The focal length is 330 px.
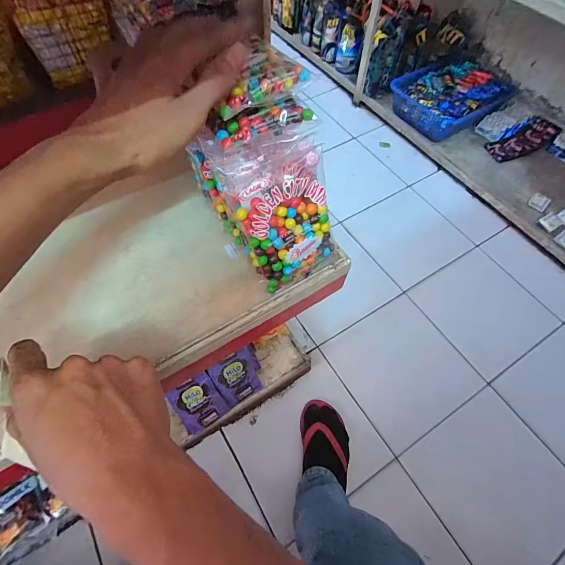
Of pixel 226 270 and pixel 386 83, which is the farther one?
pixel 386 83

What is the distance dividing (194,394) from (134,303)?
35.8 cm

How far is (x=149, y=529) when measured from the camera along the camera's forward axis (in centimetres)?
17.6

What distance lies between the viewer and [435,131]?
3.669 feet

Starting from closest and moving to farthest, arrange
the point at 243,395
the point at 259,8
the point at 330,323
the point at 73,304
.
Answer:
1. the point at 259,8
2. the point at 73,304
3. the point at 243,395
4. the point at 330,323

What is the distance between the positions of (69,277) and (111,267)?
0.147ft

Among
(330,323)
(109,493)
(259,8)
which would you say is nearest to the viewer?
(109,493)

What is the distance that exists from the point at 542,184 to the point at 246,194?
118.4cm

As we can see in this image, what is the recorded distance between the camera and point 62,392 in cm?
20.8

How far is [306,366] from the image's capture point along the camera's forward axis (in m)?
0.758

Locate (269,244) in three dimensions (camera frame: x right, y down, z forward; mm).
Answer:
(-12, -35, 303)

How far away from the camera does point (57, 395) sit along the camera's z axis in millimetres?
207

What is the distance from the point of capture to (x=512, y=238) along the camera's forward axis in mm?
978

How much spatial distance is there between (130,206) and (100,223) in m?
0.041

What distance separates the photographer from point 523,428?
78.1 cm

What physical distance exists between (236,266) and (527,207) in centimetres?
102.0

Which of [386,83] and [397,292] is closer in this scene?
[397,292]

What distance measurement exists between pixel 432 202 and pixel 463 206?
93mm

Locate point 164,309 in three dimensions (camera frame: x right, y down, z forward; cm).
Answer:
(-12.5, 2.8, 34.9)

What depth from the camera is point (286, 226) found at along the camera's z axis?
1.015 feet

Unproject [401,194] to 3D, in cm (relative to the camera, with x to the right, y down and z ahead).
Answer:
(40.6, -29.8, 111.7)

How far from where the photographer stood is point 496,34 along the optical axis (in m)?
1.139
